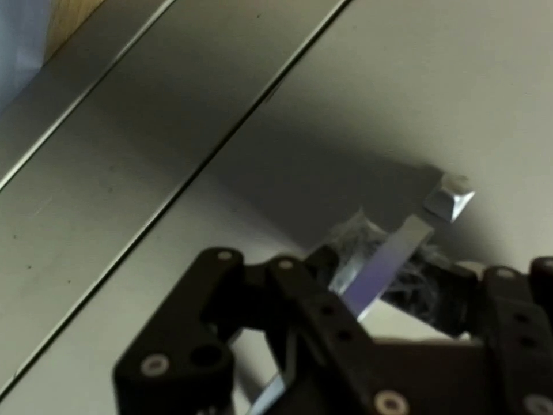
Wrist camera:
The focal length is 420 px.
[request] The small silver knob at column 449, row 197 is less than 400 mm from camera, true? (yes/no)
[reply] yes
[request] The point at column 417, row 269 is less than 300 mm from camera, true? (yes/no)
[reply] yes
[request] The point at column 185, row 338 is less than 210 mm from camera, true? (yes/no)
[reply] yes
